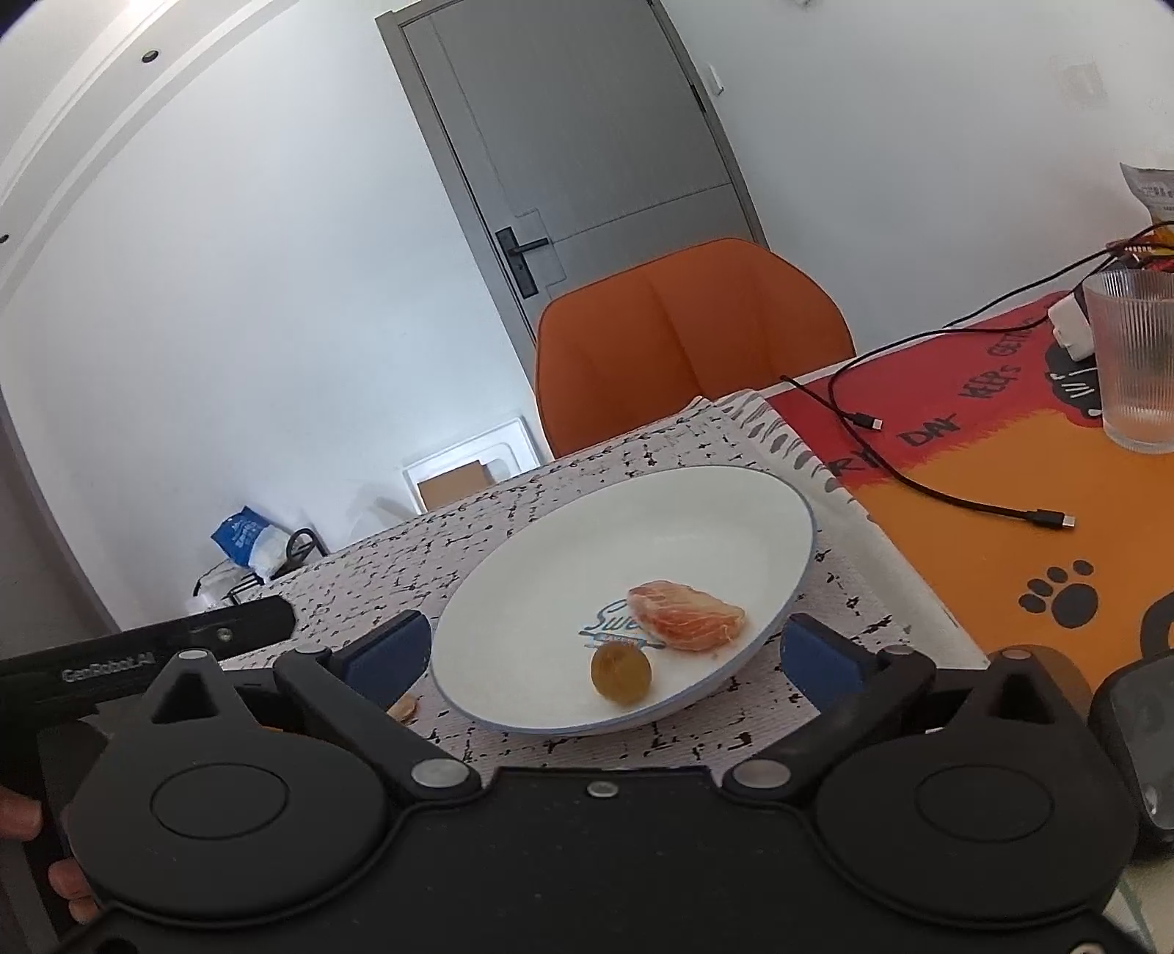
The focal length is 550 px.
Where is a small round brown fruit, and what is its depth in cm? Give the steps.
Position in the image: (621, 672)
Endpoints: (590, 674), (651, 674)
Apparent size = 651 - 590 = 61 px
Actual size ≈ 2.7 cm
Distance from the camera = focal length × actual size / apparent size = 550 × 2.7 / 61 = 24.3 cm
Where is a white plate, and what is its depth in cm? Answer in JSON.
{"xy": [734, 507], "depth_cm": 30.7}
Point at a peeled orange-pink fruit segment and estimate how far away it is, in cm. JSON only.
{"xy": [687, 615], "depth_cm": 24.0}
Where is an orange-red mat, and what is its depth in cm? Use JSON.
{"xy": [979, 550], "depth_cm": 22.8}
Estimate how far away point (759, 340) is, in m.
0.794
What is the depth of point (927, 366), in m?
0.444
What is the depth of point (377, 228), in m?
1.542
